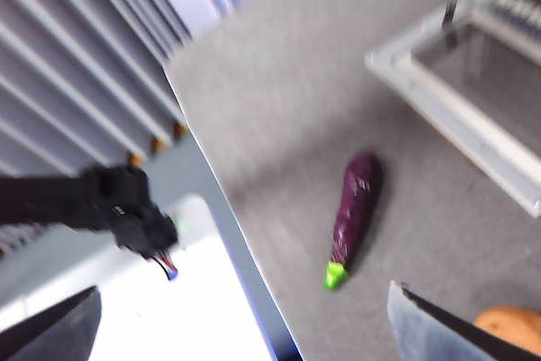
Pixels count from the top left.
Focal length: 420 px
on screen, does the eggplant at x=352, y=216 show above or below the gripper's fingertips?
Above.
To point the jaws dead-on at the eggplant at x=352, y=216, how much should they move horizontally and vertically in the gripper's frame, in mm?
Right: 114 mm / down: 98 mm.
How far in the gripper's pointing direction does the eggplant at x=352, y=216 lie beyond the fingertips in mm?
Roughly 332 mm.
